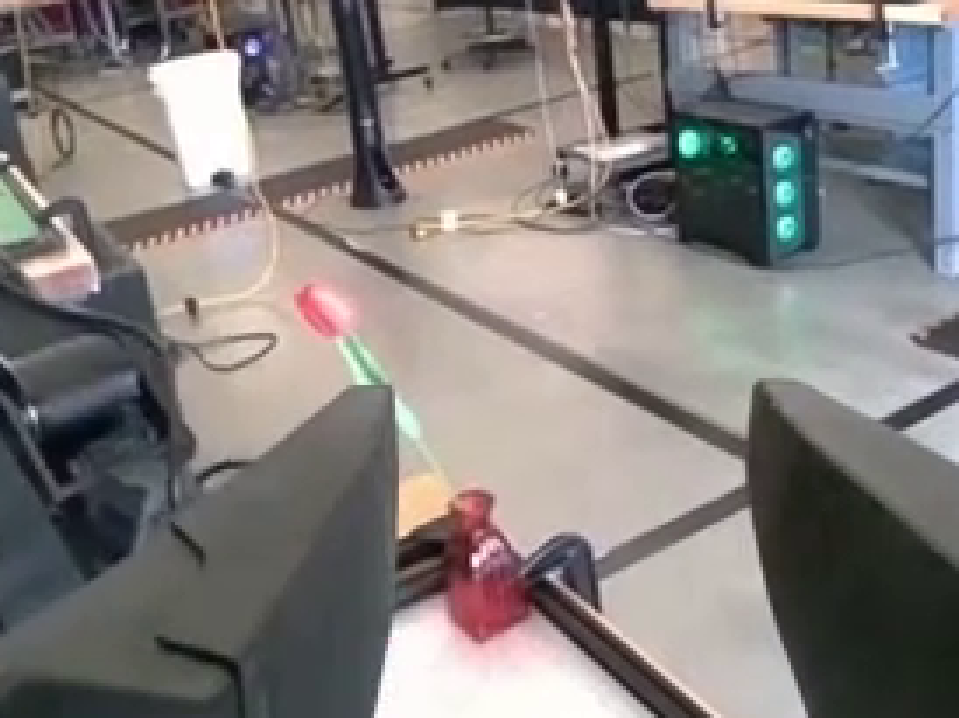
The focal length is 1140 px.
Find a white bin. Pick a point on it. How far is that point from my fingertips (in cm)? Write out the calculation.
Where the fingertips would meet: at (560, 448), depth: about 10.9 cm
White bin: at (194, 82), depth: about 523.2 cm
Ahead = object depth - fingertip depth = 523.2 - 10.9 = 512.3 cm
Right of the fingertips: about -118.6 cm
Down from the fingertips: about -81.1 cm
Total distance = sqrt(ahead^2 + right^2 + down^2) = sqrt(512.3^2 + (-118.6)^2 + (-81.1)^2) = 532.1 cm
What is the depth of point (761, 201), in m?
3.688
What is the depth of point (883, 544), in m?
0.077
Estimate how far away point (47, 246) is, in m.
2.167
